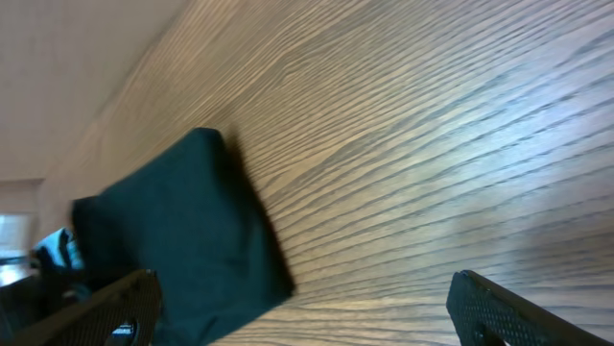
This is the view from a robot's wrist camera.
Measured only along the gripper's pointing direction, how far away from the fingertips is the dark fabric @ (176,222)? 20.2 centimeters.
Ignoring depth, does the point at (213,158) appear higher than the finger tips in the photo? Yes.
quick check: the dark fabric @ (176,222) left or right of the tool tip Left.
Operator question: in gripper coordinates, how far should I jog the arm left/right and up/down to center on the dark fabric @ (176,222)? Left: 13.6 centimeters and down: 11.3 centimeters.
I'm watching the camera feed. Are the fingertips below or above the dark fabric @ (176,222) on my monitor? Below.
